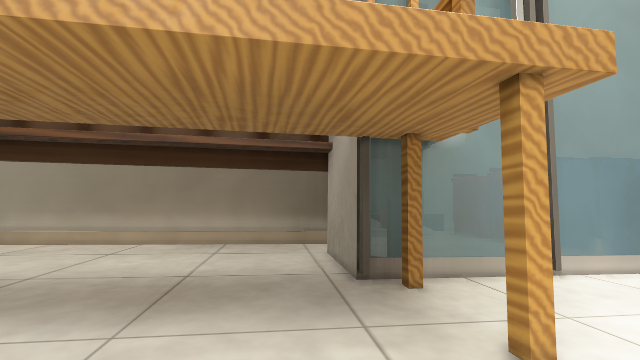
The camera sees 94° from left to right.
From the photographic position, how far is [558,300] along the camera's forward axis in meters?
0.851

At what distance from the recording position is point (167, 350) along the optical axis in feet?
1.732

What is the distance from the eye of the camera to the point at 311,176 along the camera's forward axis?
206.8 centimetres

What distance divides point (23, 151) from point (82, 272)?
0.827 meters

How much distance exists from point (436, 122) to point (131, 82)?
760 mm

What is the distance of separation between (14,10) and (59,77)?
220 millimetres

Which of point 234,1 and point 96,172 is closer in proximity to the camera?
point 234,1

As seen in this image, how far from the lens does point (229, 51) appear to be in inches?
18.86

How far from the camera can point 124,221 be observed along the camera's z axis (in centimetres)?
187.1

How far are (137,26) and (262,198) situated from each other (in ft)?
5.338

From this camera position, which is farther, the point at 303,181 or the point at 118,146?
the point at 303,181

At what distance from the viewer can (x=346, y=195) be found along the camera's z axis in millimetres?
1230

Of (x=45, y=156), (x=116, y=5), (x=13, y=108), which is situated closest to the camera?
(x=116, y=5)

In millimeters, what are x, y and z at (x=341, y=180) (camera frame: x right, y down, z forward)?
(95, 2, 1331)

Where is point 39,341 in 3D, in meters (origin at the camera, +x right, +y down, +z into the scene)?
(-0.517, 0.298, 0.554)

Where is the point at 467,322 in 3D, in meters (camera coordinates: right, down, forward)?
(0.333, 0.321, 0.678)

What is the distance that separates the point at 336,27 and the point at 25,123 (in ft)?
5.835

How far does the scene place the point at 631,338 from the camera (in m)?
0.607

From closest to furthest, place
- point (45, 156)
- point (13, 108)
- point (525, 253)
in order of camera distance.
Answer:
point (525, 253), point (13, 108), point (45, 156)

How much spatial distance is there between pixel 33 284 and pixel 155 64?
35.16 inches

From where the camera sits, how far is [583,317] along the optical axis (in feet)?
2.364

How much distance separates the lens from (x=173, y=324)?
64.1cm

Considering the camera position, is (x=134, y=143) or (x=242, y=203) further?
(x=242, y=203)
